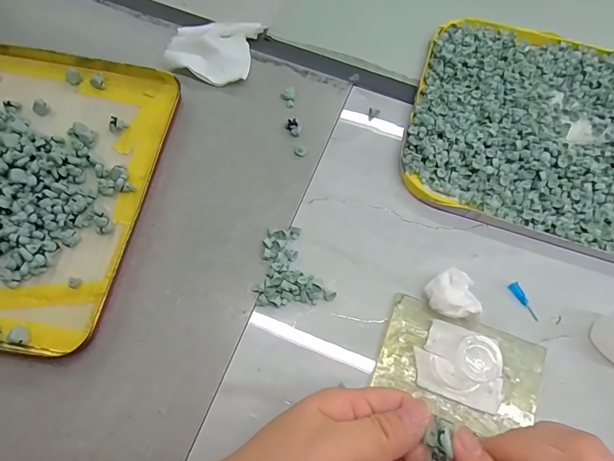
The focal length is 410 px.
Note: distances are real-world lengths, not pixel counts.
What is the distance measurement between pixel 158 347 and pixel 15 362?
0.308 ft

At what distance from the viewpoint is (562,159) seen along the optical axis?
0.325 meters

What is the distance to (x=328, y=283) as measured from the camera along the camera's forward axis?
0.988 ft

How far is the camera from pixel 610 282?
0.299 meters

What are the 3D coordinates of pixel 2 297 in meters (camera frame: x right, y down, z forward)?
(-0.213, 0.047, 0.288)

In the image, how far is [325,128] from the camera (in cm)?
35.3

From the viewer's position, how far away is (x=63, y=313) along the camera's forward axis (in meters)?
0.286

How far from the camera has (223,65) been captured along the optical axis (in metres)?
0.368

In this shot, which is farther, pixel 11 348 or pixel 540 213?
pixel 540 213

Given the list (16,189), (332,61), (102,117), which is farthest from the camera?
(332,61)

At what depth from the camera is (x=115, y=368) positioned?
0.903 feet

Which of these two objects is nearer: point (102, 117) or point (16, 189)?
point (16, 189)

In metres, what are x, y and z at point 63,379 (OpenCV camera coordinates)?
(-0.160, 0.098, 0.271)

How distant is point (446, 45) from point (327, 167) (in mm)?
163

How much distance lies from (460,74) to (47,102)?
1.167 feet

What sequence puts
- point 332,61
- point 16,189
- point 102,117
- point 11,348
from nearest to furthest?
point 11,348 → point 16,189 → point 102,117 → point 332,61

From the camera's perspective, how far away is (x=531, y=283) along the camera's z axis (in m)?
0.304

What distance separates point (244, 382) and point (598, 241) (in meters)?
0.278

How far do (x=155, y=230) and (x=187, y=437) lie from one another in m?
0.147

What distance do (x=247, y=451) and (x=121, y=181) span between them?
217mm

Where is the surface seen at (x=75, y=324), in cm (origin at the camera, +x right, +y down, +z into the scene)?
(-16.0, 6.5, 28.6)

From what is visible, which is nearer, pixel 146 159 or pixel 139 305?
pixel 139 305

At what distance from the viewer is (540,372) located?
0.915ft
